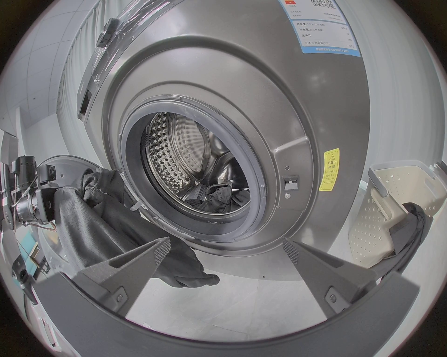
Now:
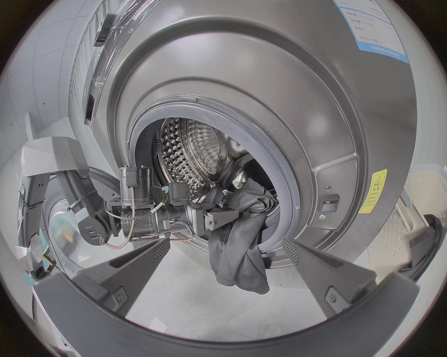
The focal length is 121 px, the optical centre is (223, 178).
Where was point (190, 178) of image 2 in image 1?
[175, 175]
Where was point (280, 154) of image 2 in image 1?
[243, 139]
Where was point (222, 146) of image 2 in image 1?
[206, 144]
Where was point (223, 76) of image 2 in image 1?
[201, 81]
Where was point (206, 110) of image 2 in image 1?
[187, 106]
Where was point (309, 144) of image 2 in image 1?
[265, 131]
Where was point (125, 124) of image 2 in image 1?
[118, 118]
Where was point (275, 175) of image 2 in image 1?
[241, 157]
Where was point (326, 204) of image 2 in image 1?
[288, 184]
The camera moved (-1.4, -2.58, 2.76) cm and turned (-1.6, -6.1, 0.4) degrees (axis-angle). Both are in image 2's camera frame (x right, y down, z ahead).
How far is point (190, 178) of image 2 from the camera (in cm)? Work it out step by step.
Same point in image 1: (175, 175)
Lens distortion: small
With the camera's turn undone = (175, 175) rotated by (1.6, 6.1, -0.4) degrees = (189, 172)
Shift in y = 172 - 178 = -6 px, too small to triangulate
Estimated depth ≈ 51.1 cm
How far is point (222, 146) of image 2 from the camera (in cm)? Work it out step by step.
Same point in image 1: (206, 144)
Lens distortion: small
With the camera's turn undone = (206, 144) rotated by (1.6, 6.1, -0.4) degrees = (219, 141)
Shift in y = 141 - 146 = -5 px, too small to triangulate
Estimated depth ≈ 43.4 cm
